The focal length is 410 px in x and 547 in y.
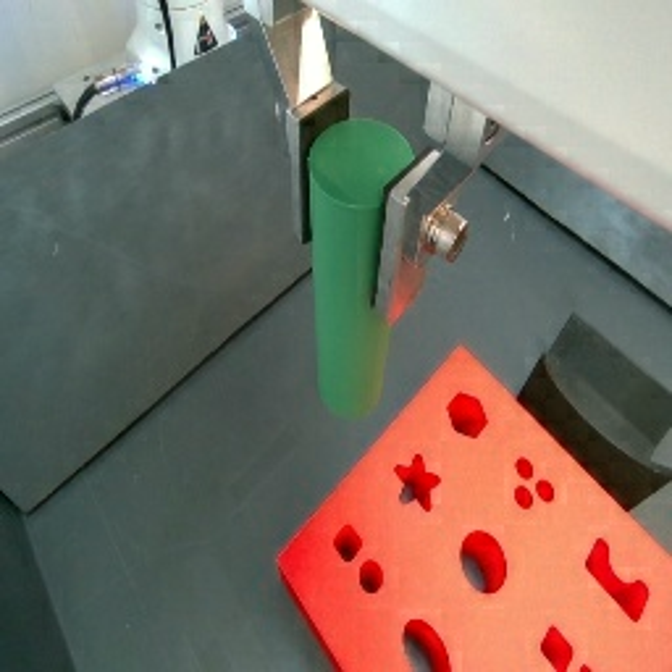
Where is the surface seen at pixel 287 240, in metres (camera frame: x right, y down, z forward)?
(-0.048, -0.087, 0.482)

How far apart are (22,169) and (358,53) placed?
0.361 metres

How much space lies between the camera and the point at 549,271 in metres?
0.517

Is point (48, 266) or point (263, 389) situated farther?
point (263, 389)

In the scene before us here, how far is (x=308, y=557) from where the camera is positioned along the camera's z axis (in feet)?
1.018

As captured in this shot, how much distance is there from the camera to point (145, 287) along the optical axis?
40.1cm

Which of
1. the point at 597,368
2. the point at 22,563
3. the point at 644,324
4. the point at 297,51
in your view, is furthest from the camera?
the point at 644,324

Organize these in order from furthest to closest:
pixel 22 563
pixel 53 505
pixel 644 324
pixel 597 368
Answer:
pixel 644 324 → pixel 597 368 → pixel 53 505 → pixel 22 563

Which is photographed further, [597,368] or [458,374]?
[597,368]

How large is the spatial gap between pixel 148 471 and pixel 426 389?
0.268 m

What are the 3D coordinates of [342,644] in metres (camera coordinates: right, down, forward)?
(0.010, 0.160, 0.285)

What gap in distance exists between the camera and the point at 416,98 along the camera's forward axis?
0.547 metres

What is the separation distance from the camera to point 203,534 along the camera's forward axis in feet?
1.195

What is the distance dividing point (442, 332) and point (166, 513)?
0.319 m

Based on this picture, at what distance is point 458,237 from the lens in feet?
0.352

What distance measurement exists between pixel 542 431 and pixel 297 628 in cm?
24.5

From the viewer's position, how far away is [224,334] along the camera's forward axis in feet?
1.473

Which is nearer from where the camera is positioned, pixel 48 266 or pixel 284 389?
pixel 48 266

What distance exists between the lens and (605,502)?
1.095ft

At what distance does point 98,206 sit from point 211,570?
264 mm

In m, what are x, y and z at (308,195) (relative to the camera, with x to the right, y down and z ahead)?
(-0.006, -0.035, 0.135)

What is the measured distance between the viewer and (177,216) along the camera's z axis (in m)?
0.412

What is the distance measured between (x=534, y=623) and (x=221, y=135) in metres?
0.429
